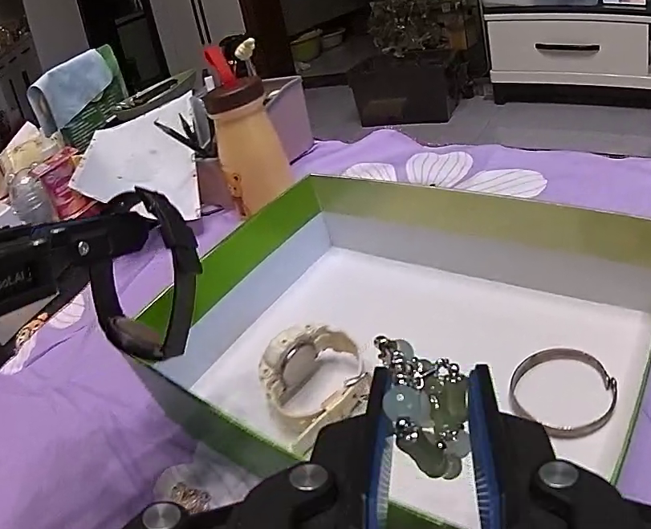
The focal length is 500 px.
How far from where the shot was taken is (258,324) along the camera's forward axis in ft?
1.213

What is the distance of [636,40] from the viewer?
51.73 inches

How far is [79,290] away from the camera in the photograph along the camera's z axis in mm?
505

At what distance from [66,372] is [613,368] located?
1.400ft

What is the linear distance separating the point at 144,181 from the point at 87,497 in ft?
1.165

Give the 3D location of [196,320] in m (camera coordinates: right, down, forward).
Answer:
(-0.090, 0.038, 0.331)

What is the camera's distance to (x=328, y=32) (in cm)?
336.7

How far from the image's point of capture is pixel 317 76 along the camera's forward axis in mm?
2798

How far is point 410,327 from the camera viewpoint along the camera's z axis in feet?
1.061

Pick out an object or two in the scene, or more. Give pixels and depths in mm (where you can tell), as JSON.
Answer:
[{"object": "cream watch", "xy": [304, 376], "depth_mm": 304}, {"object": "pale green bead bracelet", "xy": [433, 408]}, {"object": "silver bangle", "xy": [563, 392]}]

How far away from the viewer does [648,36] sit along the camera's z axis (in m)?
1.282

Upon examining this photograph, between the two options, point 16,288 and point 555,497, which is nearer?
point 555,497

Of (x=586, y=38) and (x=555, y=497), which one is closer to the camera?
(x=555, y=497)

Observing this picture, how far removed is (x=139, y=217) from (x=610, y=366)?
10.45 inches

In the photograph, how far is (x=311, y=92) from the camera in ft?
8.473

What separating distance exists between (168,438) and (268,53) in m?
2.743

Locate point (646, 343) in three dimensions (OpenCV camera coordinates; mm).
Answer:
(190, 49, 248)

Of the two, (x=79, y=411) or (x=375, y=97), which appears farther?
(x=375, y=97)
